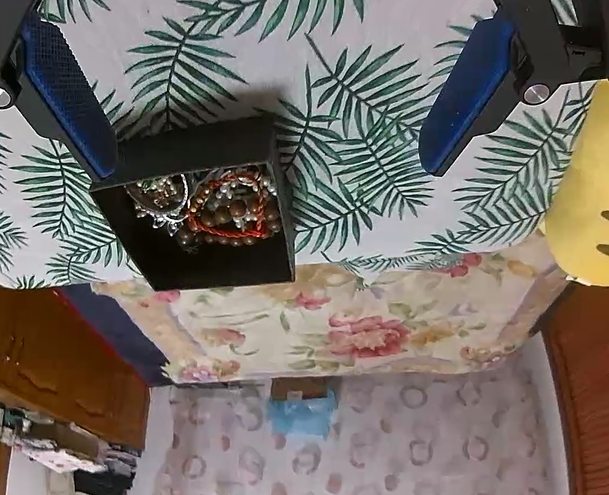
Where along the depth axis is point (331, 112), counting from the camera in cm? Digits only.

25.6

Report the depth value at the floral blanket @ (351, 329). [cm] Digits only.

112.3

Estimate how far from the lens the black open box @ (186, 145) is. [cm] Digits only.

23.9

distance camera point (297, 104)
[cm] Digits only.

25.0

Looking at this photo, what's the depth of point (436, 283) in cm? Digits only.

92.5

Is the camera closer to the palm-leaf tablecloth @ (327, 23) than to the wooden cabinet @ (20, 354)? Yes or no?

yes

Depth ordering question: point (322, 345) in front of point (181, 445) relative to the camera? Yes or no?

yes

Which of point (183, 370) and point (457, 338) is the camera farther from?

point (183, 370)

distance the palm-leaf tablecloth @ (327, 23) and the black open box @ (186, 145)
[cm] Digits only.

12.3

